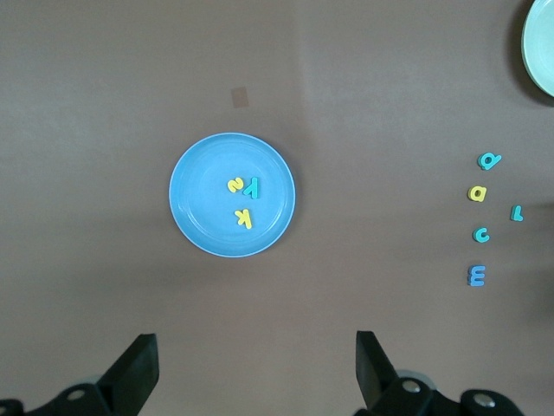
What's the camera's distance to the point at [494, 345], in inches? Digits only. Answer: 23.9
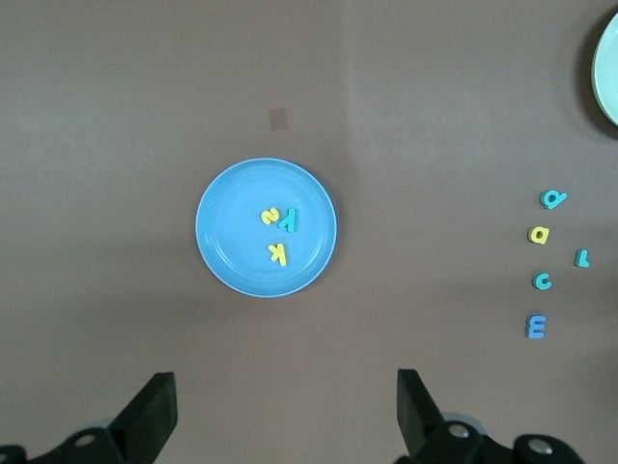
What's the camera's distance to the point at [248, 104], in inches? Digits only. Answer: 20.6
